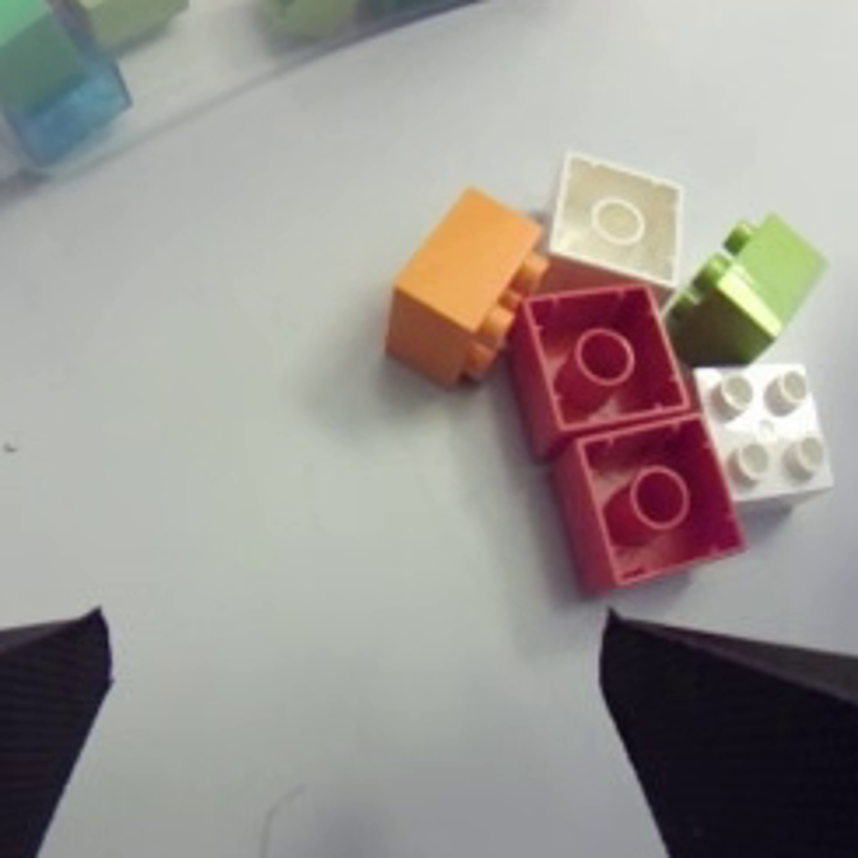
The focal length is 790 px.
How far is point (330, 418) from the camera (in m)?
0.181
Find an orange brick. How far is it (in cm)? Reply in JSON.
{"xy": [460, 278], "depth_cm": 15.8}
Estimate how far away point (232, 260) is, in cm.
19.4
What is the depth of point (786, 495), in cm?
16.0
